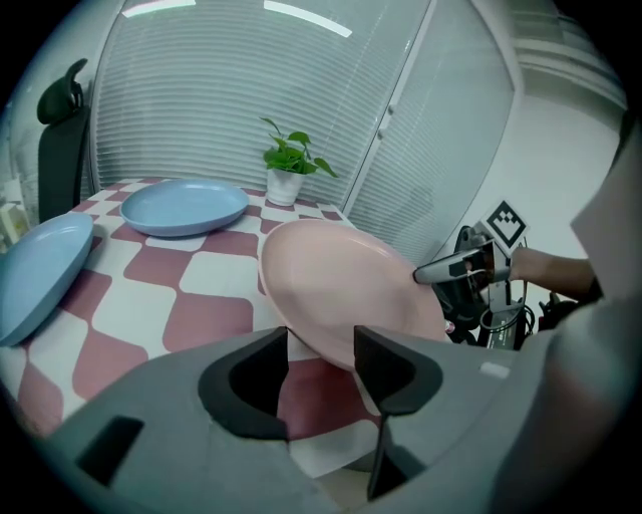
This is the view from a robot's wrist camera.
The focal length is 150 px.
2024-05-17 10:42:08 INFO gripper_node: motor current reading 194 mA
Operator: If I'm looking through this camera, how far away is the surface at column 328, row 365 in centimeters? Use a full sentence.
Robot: The range from the camera to the surface at column 328, row 365 is 12.5 centimeters.
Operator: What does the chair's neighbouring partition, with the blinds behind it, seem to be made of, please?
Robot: Glass, with a pale frame
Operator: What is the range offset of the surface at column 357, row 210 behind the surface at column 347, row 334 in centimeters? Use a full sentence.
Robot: The camera's distance to the surface at column 357, row 210 is greater than its distance to the surface at column 347, row 334 by 52.6 centimeters.
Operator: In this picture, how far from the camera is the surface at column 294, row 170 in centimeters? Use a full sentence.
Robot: The camera sees the surface at column 294, row 170 at a depth of 35.3 centimeters.
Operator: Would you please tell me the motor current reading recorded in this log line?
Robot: The recorded motor current reading is 194 mA.
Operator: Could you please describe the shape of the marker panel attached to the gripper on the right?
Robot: The marker panel is square.
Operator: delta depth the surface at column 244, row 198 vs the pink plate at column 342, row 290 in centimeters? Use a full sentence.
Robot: The difference in camera distance, the surface at column 244, row 198 minus the pink plate at column 342, row 290, is 11.8 centimeters.
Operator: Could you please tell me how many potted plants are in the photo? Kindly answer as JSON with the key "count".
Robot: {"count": 1}
